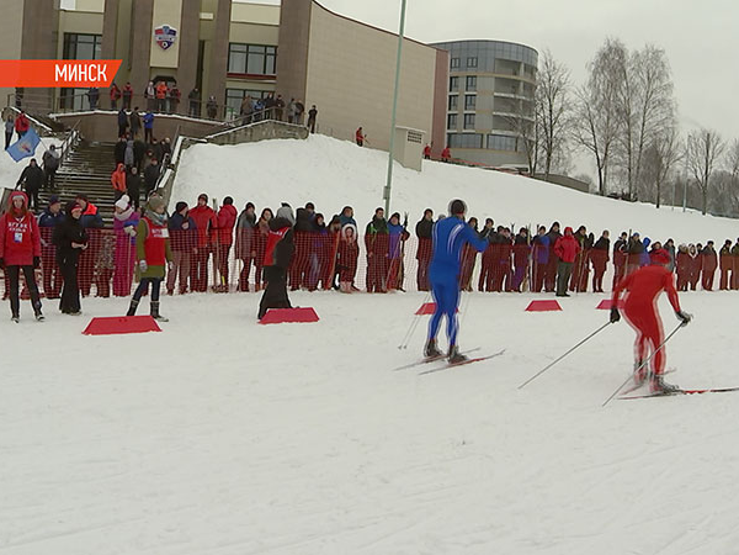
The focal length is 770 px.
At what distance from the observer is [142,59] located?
3889 cm

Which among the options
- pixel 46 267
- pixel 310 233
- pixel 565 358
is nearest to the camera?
pixel 565 358

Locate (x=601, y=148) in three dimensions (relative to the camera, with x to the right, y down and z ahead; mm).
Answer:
(18416, -10209, 60828)

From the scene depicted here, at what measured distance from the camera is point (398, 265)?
59.3ft

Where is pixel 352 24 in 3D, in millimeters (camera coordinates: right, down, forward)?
(-968, -14879, 45593)

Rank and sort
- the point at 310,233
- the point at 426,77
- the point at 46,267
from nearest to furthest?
the point at 46,267, the point at 310,233, the point at 426,77

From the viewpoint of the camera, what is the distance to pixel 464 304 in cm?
1631

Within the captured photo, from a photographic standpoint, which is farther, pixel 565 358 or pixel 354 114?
pixel 354 114

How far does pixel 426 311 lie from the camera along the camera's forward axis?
1388 centimetres

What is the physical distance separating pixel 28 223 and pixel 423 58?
43.1 meters

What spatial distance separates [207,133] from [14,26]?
15.6m

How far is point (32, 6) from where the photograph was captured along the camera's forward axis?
4079cm

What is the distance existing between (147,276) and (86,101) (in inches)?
1328

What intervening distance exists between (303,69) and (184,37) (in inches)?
242

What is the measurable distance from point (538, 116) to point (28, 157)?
1751 inches

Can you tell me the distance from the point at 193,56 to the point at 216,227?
26.3 metres

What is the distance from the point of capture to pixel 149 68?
130 ft

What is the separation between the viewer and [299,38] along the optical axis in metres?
40.2

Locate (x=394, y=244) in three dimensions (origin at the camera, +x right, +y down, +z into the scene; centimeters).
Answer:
(58, -75, 1783)

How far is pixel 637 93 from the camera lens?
2375 inches

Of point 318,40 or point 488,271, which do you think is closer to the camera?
point 488,271

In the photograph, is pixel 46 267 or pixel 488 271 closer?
pixel 46 267

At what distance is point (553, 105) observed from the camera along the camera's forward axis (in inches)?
2444
